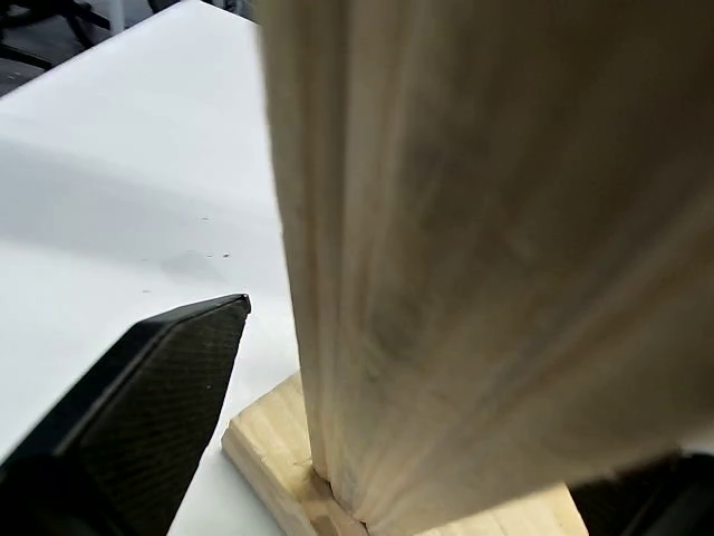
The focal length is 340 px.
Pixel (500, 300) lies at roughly 4.6 cm from the camera.
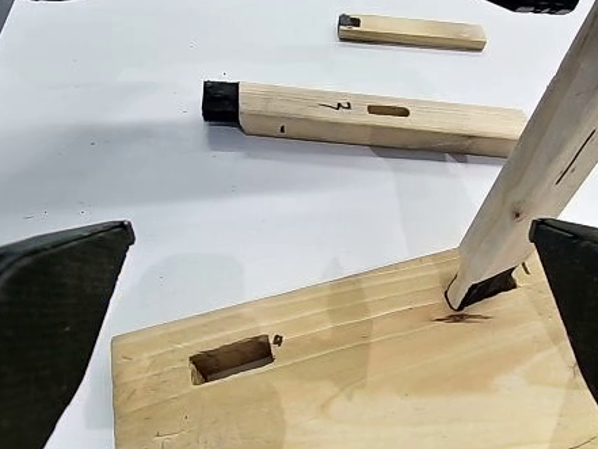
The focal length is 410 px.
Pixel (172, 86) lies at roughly 32.4 cm from the camera.
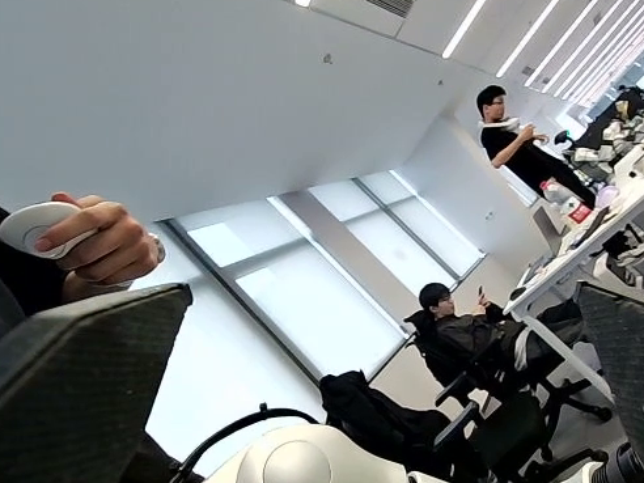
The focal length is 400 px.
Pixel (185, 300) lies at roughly 9.8 cm from the camera.
